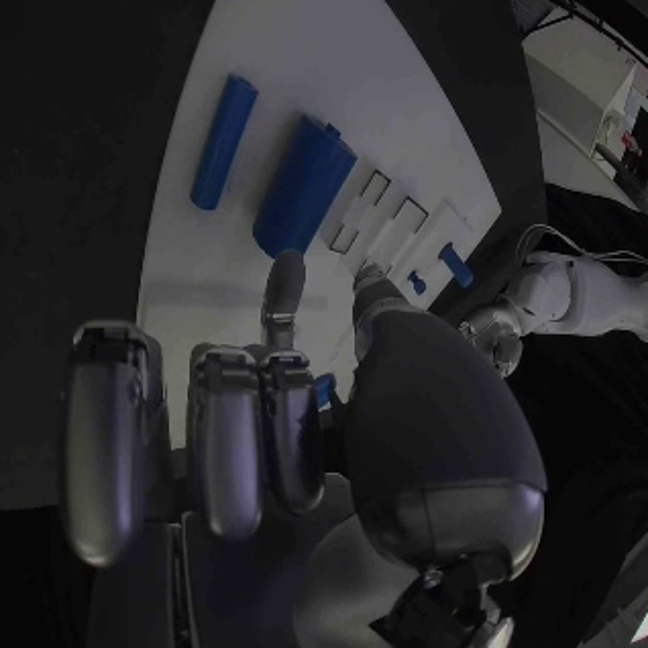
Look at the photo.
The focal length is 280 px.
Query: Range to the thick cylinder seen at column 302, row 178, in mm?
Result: 125 mm
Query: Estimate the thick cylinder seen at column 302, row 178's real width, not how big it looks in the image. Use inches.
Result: 1.2 in
